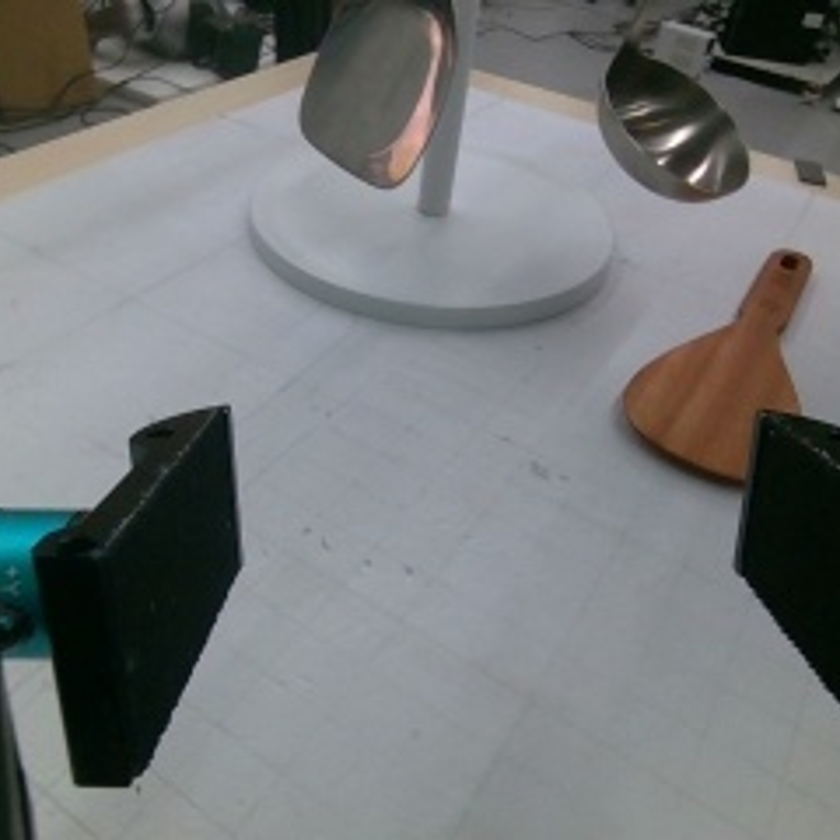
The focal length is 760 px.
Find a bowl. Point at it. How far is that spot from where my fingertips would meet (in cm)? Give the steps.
Where the fingertips would meet: at (481, 470), depth ≈ 11.4 cm
Bowl: at (673, 120), depth ≈ 29.2 cm
Ahead = object depth - fingertip depth = 29.2 - 11.4 = 17.8 cm
Right of the fingertips ≈ 8.9 cm
Down from the fingertips ≈ -12.3 cm
Distance = √(ahead² + right² + down²) = √(17.8² + 8.9² + (-12.3)²) = 23.4 cm
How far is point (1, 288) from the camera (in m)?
0.362
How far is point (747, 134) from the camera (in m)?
2.381
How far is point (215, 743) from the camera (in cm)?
21.0
